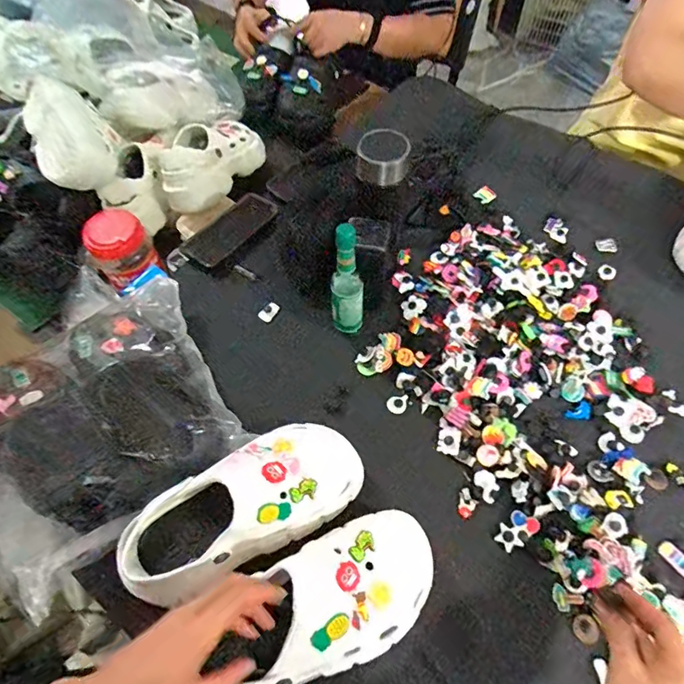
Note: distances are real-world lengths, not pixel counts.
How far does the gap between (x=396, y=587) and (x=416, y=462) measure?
15.5cm

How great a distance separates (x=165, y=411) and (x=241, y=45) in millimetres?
912

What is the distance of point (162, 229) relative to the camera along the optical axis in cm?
80.4

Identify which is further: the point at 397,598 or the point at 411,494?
the point at 411,494

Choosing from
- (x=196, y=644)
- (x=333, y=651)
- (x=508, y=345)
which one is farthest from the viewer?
(x=508, y=345)

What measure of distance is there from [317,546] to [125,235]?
53.5 cm

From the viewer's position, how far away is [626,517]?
0.49 meters

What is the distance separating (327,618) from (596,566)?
11.13 inches

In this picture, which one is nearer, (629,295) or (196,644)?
(196,644)

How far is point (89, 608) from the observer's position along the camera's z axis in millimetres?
472

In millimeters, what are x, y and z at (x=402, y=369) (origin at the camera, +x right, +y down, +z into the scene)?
(77, 36, 591)

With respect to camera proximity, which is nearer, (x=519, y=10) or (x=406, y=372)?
(x=406, y=372)

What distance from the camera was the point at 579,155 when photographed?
2.603ft

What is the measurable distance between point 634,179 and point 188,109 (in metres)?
0.83

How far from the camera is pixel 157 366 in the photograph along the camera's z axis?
1.679 feet

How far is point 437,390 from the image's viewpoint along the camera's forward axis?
57.5cm

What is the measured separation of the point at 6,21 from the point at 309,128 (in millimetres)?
513

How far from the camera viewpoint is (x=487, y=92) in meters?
2.11

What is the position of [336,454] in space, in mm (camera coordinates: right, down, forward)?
(-6, 119, 489)

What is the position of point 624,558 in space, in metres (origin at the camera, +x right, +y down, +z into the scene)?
(0.287, 0.220, 0.468)

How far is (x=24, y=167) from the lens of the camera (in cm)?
72.5

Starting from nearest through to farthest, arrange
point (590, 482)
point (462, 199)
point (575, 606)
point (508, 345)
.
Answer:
point (575, 606) < point (590, 482) < point (508, 345) < point (462, 199)

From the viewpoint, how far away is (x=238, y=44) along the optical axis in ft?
3.36
